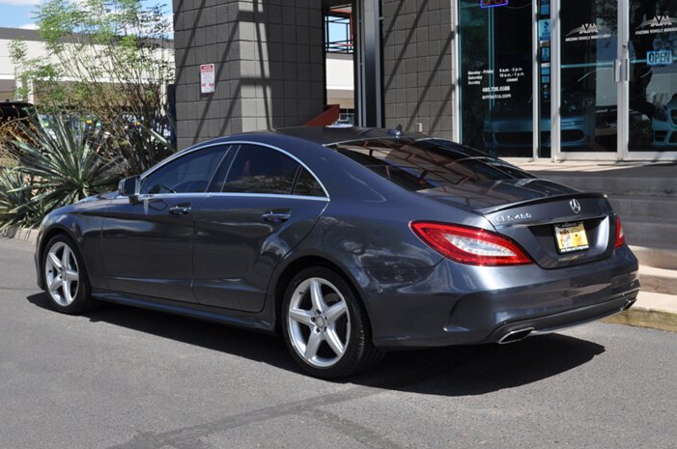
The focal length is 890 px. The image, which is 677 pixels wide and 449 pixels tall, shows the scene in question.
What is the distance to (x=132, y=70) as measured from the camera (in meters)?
15.2

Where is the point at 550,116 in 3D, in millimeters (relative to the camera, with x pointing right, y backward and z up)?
(3275, -13748, 1675)

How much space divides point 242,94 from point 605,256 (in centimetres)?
903

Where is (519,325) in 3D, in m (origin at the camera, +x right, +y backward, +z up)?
(1.02, -5.02, -0.57)

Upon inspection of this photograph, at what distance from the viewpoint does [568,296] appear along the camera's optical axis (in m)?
5.23

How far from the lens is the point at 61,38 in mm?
15705

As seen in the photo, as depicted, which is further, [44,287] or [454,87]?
[454,87]

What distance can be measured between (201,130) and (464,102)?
14.5 ft

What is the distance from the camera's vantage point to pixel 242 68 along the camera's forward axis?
45.0 ft

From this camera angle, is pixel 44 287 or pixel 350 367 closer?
pixel 350 367

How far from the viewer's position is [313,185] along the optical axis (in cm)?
582

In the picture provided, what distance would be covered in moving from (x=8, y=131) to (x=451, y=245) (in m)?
14.2

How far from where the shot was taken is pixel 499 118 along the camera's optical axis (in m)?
14.5

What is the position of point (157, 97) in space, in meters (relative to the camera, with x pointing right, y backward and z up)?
(-3.08, -15.11, 2.18)

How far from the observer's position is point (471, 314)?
4.97 meters

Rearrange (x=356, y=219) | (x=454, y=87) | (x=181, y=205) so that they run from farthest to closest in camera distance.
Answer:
(x=454, y=87) → (x=181, y=205) → (x=356, y=219)

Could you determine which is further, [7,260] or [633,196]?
[7,260]

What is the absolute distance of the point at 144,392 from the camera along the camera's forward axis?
5480 millimetres

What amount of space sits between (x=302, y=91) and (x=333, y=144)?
887 centimetres

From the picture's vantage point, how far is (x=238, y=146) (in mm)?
6470

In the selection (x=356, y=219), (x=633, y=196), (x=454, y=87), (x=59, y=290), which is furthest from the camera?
(x=454, y=87)

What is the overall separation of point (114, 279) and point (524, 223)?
353 centimetres

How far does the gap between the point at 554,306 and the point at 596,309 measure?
1.31ft
